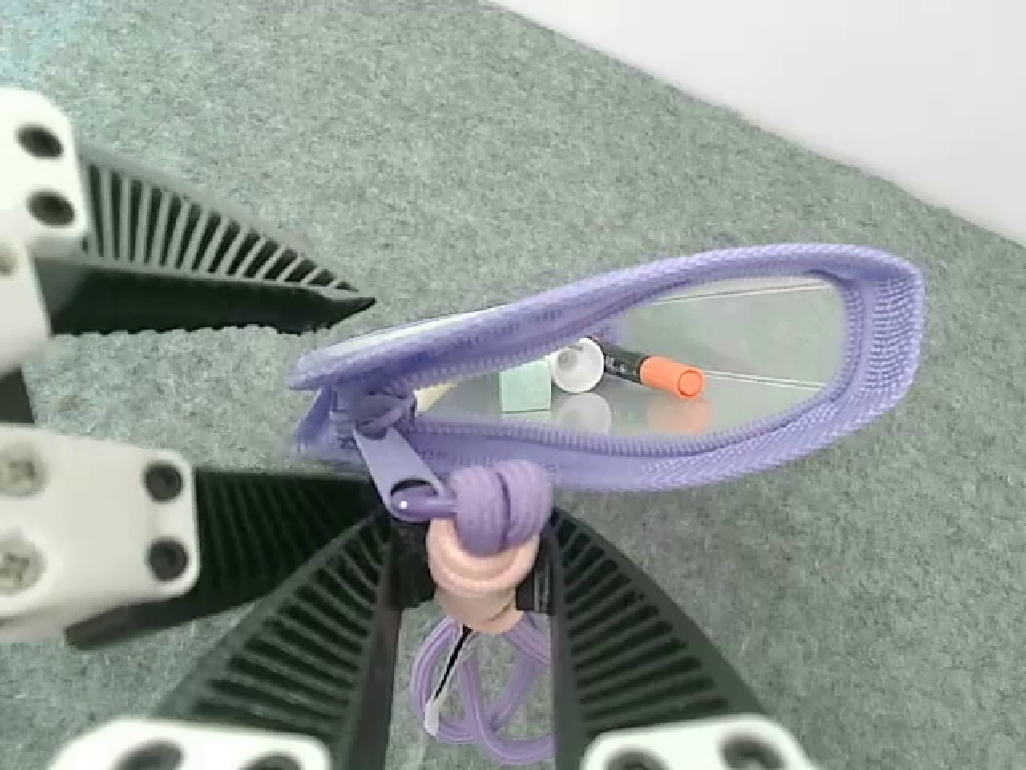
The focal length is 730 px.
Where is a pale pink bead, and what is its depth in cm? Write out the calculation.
Position in the image: (476, 581)
Endpoints: (431, 569), (517, 586)
Apparent size = sqrt((517 - 431)^2 + (586 - 569)^2) = 88 px
Real size ≈ 1.5 cm
Depth = focal length * real size / apparent size = 730 * 1.5 / 88 = 12.4 cm
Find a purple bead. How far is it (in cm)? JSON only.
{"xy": [489, 496], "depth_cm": 11.5}
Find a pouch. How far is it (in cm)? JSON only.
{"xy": [754, 337], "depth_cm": 36.7}
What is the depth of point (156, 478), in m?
0.12
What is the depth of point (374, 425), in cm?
13.5
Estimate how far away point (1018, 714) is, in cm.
29.8
